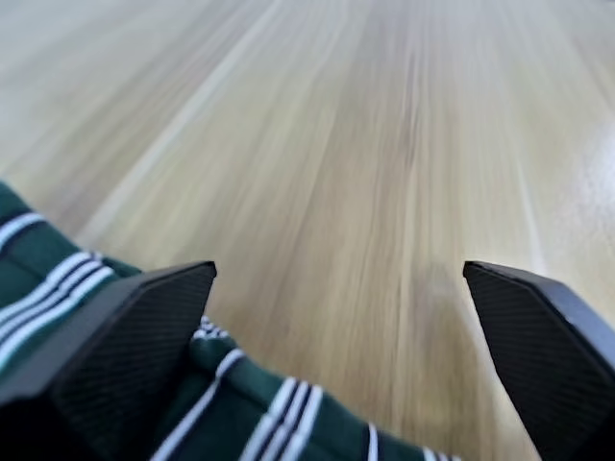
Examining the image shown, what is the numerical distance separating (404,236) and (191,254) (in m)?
0.092

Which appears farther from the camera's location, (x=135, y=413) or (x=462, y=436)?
(x=462, y=436)

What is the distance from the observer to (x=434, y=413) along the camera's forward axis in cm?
9.3

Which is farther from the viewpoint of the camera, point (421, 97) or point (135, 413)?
point (421, 97)

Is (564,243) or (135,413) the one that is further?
(564,243)

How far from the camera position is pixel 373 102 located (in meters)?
0.181

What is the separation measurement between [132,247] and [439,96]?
0.638 ft

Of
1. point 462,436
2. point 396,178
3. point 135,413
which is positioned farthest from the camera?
point 396,178

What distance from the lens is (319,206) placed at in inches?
5.40

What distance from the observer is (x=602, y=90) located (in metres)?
0.193

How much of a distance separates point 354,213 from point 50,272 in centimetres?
11.5

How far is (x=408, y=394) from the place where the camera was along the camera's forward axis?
9.6 cm

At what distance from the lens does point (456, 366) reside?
0.330 feet

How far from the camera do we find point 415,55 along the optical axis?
0.213m

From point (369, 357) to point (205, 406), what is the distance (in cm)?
5.5

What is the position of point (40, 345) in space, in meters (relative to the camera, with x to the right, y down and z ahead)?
(-0.079, 0.029, 0.085)

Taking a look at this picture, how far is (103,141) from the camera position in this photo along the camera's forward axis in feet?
0.514

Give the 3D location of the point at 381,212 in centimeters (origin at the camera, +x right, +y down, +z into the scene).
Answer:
(3.3, -1.6, 13.6)

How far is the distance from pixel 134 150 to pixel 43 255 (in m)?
0.080

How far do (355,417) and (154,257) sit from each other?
0.321ft

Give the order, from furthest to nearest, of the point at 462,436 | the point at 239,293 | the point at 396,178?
the point at 396,178
the point at 239,293
the point at 462,436

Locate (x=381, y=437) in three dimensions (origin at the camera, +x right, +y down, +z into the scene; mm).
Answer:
(19, 52, 79)

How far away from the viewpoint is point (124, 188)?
0.140 meters
